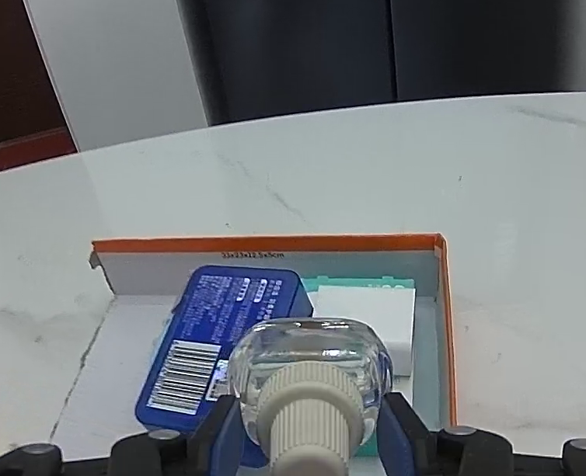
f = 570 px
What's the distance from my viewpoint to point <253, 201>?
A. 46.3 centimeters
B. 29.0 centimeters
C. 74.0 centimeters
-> A
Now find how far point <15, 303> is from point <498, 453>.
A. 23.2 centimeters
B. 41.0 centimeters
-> B
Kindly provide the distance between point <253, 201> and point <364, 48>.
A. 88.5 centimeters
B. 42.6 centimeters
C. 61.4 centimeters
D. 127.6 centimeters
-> A
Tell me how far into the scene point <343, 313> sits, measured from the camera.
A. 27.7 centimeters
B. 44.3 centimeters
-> A
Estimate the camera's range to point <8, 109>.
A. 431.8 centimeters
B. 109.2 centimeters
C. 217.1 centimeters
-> C
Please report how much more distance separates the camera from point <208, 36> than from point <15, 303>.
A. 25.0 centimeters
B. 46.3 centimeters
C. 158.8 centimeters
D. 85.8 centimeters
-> D
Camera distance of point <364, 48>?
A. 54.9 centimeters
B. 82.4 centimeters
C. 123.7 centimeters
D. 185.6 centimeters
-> C
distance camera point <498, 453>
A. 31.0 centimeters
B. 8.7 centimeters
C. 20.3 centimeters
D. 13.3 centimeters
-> B
